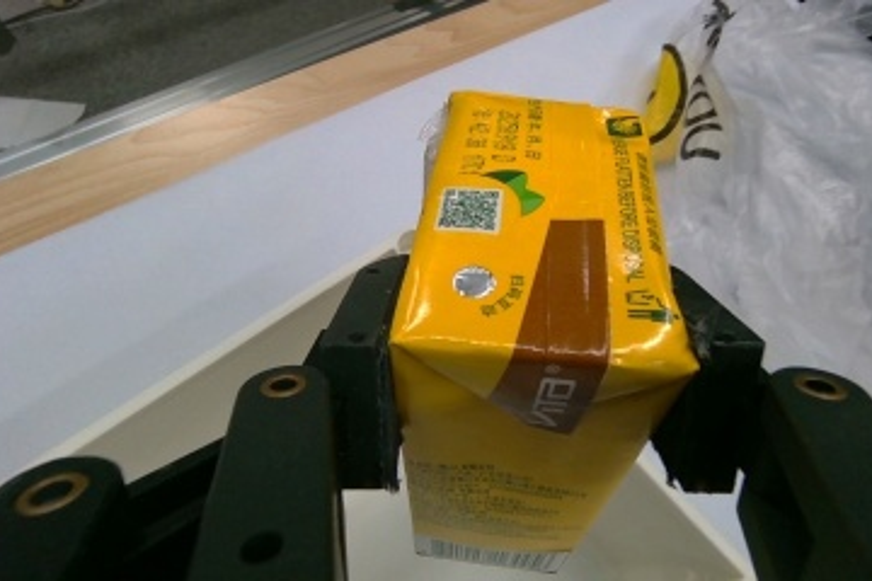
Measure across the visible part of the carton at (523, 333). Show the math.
True size ≈ 4.3 cm
Endpoints: (393, 318), (691, 353)
Apparent size = √((691 - 393)² + (353 - 318)²) = 300 px
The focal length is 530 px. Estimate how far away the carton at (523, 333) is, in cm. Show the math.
Distance from the camera = focal length · true size / apparent size = 530 · 4.3 / 300 = 7.6 cm
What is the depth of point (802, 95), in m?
0.42
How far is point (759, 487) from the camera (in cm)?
7.3
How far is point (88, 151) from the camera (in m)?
0.31
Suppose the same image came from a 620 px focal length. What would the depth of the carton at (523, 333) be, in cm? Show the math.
Distance from the camera = focal length · true size / apparent size = 620 · 4.3 / 300 = 8.9 cm
